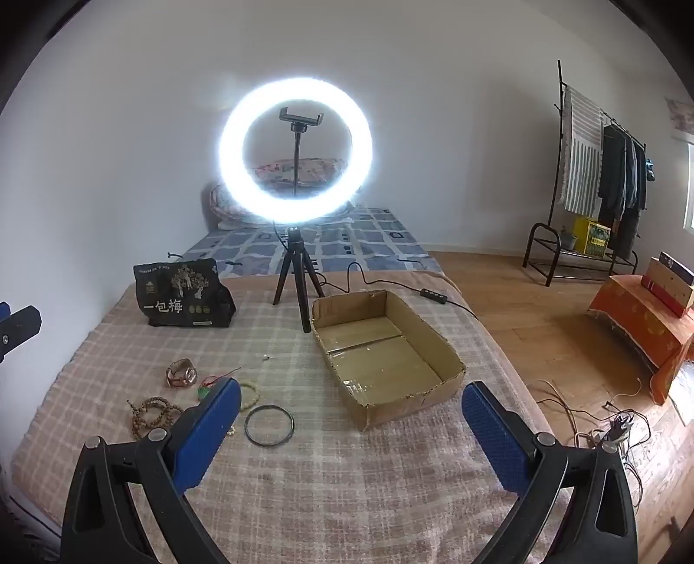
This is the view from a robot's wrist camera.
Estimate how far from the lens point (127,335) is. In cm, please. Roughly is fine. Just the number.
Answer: 46
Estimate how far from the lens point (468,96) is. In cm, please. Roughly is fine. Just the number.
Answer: 131
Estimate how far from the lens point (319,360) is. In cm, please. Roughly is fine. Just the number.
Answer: 45
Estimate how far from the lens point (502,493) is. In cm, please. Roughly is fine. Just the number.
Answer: 22
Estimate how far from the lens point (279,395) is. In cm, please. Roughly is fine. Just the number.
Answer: 37
